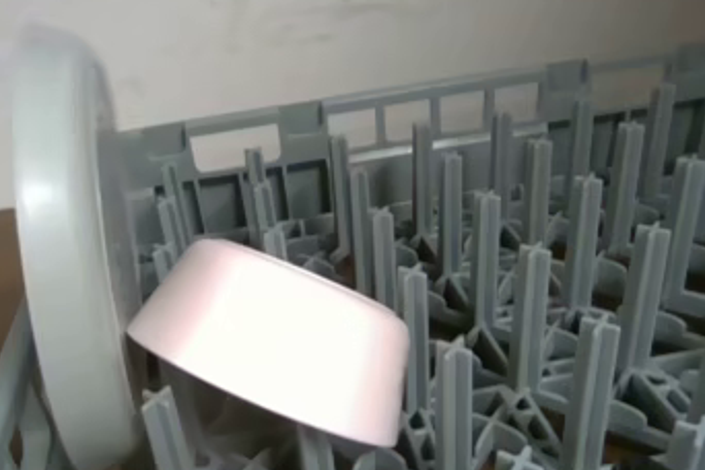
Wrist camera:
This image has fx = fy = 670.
Width-wise, the pale pink bowl comes in at 5.2 centimetres.
Judging from the image, the pale pink bowl is about 10.0 centimetres long.
